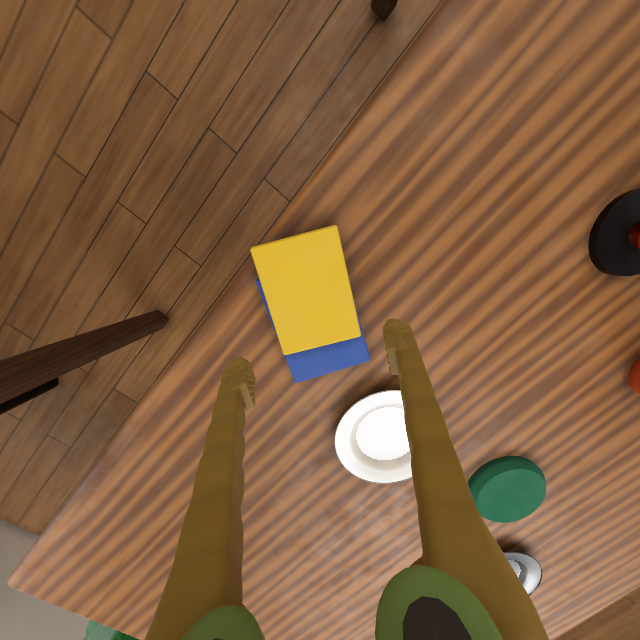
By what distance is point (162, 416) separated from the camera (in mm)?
293

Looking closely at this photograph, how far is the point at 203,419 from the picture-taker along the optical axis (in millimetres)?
295

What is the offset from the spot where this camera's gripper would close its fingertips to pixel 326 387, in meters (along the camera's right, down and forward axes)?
(0.010, 0.060, 0.118)

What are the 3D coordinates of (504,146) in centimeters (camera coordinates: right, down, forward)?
(18.1, -17.0, 22.9)

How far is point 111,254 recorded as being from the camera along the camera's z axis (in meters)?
0.975

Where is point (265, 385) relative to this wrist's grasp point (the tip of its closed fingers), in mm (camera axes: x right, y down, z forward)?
(-65, 56, 114)

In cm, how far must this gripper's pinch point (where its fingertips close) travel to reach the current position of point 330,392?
13.7

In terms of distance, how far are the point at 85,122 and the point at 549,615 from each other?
1.842 m

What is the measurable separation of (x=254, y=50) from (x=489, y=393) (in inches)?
49.15

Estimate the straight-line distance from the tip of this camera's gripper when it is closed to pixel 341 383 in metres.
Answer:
0.132

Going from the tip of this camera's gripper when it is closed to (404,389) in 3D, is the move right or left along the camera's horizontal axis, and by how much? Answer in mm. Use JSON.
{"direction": "right", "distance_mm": 36}

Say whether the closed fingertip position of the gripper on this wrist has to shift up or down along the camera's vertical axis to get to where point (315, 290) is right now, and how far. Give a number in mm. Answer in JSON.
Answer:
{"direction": "up", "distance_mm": 55}

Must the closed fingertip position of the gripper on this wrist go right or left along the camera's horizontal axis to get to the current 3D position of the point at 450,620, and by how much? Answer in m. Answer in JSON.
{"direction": "right", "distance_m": 0.021}

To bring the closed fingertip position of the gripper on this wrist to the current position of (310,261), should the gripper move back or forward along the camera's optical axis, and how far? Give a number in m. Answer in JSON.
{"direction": "forward", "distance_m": 0.063}

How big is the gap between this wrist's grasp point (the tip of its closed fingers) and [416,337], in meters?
0.156

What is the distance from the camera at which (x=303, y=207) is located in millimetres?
237

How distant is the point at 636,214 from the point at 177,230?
3.907ft

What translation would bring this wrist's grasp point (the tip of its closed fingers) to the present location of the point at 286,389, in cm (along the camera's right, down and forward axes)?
(-4.0, 6.2, 11.7)

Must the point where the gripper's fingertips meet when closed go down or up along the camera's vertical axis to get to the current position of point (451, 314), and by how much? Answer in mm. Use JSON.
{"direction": "up", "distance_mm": 31}

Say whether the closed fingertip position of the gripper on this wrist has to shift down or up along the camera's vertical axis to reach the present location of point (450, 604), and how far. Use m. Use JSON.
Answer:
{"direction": "down", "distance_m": 0.020}
